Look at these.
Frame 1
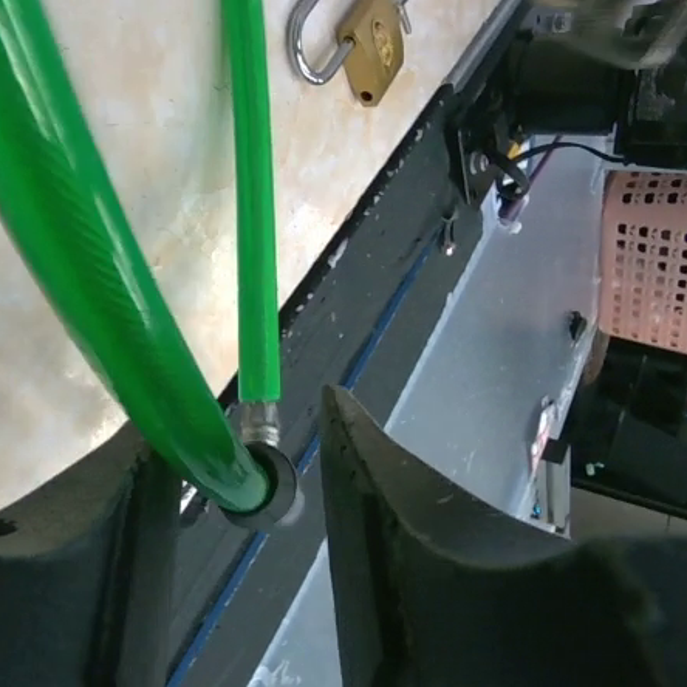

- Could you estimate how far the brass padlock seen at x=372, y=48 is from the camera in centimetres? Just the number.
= 27.6
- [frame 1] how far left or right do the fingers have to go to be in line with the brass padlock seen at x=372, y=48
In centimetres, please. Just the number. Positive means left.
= -4.9
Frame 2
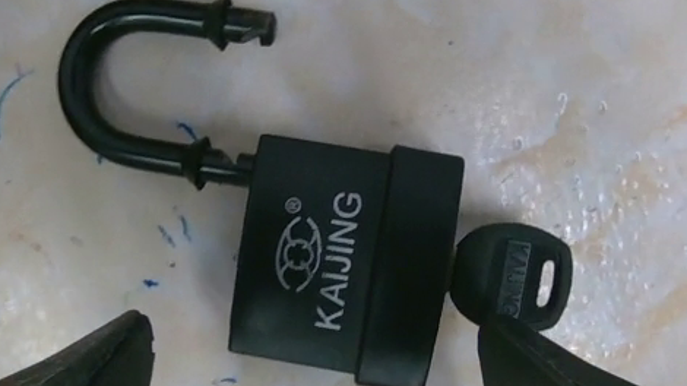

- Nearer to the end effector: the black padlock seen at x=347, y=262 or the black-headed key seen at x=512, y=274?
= black padlock
